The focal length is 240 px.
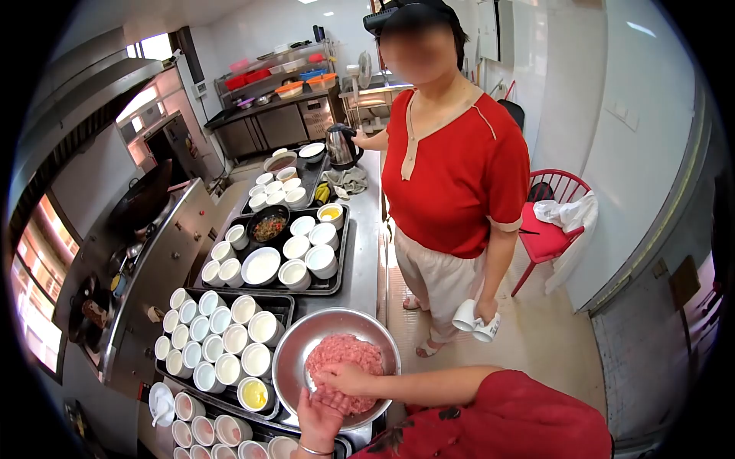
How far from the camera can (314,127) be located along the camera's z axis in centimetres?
251.4

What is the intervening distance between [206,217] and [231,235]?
1.272 m

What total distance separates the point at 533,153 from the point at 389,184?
1.918 m

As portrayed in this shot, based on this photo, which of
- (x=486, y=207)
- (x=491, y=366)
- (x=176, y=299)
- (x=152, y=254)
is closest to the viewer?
(x=491, y=366)

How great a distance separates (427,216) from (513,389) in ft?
1.327

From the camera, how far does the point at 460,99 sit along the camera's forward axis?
414 mm

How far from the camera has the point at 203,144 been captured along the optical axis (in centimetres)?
240.8

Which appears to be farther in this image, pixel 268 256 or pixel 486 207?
pixel 268 256

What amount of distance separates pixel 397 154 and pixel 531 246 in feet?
3.277

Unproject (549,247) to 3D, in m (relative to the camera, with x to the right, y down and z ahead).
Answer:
(0.985, 0.106, 1.020)

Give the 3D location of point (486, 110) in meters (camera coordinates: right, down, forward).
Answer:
(0.230, -0.232, 0.381)

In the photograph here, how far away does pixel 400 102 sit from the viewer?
0.568 m

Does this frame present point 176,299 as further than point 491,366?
Yes

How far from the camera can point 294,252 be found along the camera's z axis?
762mm

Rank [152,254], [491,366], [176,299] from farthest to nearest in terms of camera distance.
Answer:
[152,254]
[176,299]
[491,366]

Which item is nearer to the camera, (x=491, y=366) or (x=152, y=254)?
(x=491, y=366)

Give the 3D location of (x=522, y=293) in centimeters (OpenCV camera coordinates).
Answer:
(98.4, 42.4, 124.9)

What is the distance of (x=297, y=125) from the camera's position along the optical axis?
8.170 ft

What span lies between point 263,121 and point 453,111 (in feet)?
9.139

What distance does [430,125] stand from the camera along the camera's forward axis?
462mm

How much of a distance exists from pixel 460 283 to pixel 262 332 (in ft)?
1.960

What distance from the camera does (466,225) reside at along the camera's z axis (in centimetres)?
53.1

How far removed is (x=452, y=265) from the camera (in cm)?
64.4
